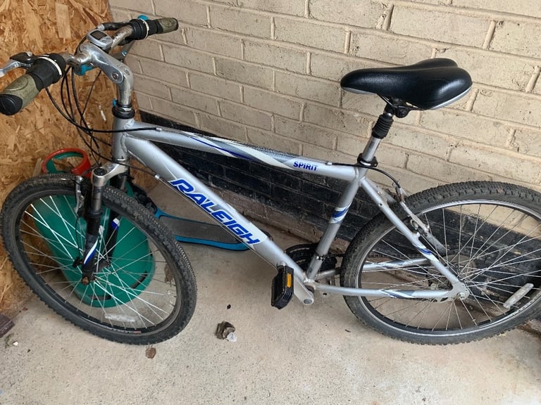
the black handlebar grip at (151,27) → the front fork at (96,219) length	0.5 m.
nearer of the red plastic object at (65,155) and the front fork at (96,219)	The front fork.
spatial distance the down tube at (215,209) to the top tube at (241,151)	0.2 m.
which nearer pixel (34,44) vs the black handlebar grip at (151,27)	The black handlebar grip at (151,27).
